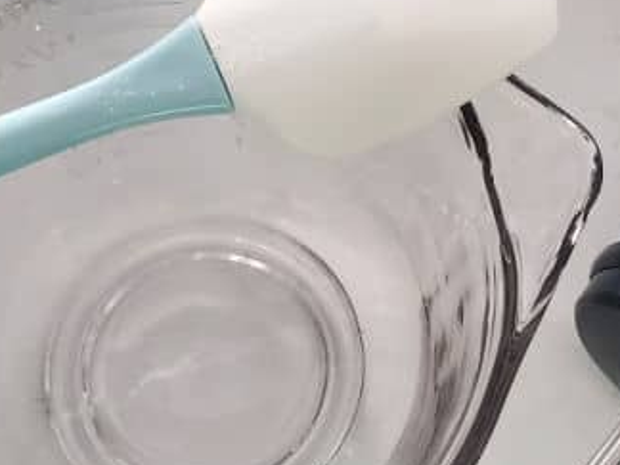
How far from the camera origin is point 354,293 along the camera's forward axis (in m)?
0.50

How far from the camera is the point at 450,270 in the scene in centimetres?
44

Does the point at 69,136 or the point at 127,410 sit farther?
the point at 127,410

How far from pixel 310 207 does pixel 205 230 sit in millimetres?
53

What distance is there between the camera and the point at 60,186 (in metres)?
0.49

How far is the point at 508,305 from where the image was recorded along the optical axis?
371 millimetres

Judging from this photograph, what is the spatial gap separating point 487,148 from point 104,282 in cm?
20

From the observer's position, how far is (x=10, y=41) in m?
0.47

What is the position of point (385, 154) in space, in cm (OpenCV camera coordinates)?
(3, -3, 44)

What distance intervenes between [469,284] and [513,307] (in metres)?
0.05

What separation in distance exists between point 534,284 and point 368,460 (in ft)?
0.38

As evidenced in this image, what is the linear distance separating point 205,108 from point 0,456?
0.61 feet

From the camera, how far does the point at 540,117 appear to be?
418 mm

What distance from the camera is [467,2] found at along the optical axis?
354 millimetres

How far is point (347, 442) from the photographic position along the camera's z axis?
48 centimetres

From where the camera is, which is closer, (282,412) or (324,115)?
(324,115)

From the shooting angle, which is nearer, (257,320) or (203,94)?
(203,94)

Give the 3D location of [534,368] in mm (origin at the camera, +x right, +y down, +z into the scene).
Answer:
(90, 55, 484)

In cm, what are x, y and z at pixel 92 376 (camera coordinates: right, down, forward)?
(-9, 6, 51)

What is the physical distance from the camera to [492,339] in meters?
0.38

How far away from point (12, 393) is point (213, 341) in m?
0.08
